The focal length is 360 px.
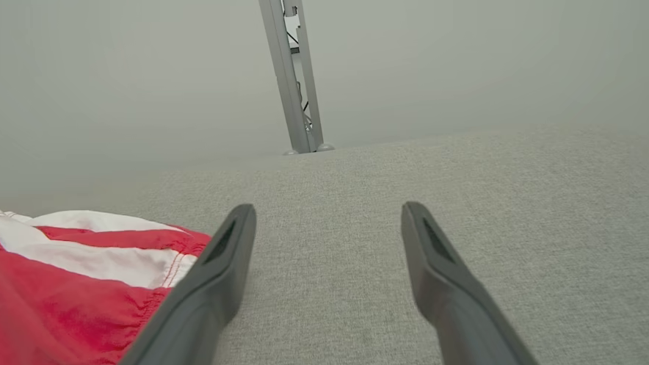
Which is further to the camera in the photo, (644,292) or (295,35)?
(295,35)

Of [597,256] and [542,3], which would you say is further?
[542,3]

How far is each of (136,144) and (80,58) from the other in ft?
0.603

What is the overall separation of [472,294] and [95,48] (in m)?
0.777

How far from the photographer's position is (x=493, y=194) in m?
0.307

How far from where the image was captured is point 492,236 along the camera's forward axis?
260 millimetres

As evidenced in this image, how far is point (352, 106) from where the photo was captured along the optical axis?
71.0cm

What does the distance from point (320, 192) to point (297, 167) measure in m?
0.073

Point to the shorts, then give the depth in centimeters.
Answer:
(1,314), 20.0 centimeters

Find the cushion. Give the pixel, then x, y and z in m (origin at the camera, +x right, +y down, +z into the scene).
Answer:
(588, 255), at (0.174, 0.048, 0.234)

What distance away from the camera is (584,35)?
0.623 metres

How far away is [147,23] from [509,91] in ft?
2.204

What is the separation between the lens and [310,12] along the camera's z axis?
0.629m

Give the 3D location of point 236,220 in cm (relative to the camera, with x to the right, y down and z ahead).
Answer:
(-2.4, 1.0, 9.8)

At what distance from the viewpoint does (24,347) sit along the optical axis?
0.604ft

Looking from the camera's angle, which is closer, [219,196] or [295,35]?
[219,196]

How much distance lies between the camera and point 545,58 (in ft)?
2.115

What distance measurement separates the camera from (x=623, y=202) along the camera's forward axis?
279 mm

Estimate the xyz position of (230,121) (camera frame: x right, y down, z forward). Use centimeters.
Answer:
(-18.6, -12.2, 71.6)
